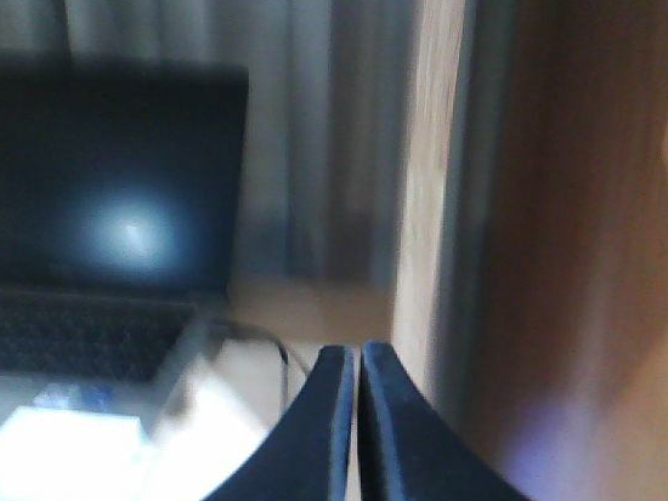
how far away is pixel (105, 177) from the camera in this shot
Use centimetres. 56.5 centimetres
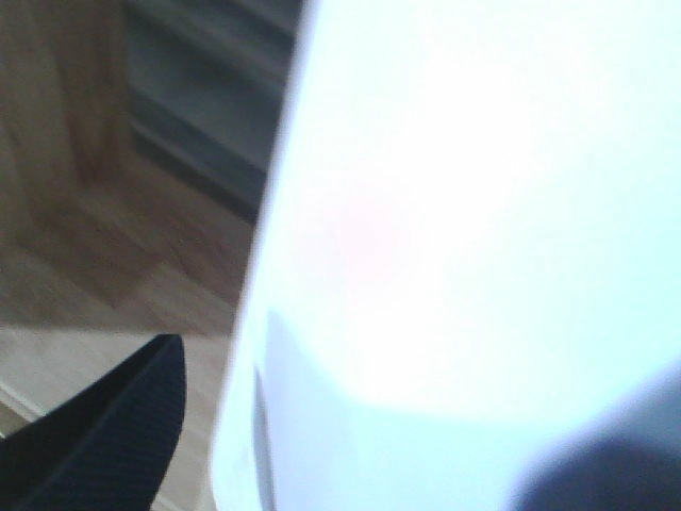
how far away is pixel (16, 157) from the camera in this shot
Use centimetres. 47.2 centimetres
